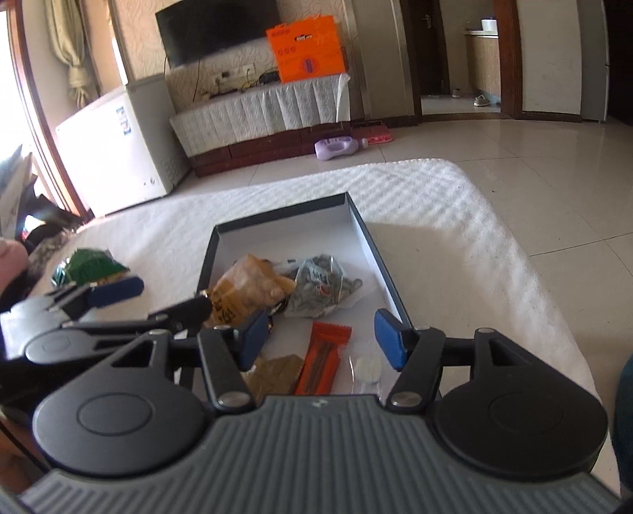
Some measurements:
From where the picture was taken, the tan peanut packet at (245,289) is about 232 millimetres away.
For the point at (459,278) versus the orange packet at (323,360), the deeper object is the point at (459,278).
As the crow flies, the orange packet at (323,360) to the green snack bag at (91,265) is 353 millimetres.
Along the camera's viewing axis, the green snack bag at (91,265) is 321 millimetres out.
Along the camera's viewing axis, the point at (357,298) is 247 millimetres out.
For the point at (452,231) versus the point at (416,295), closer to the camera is the point at (416,295).
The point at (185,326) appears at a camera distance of 163 millimetres.
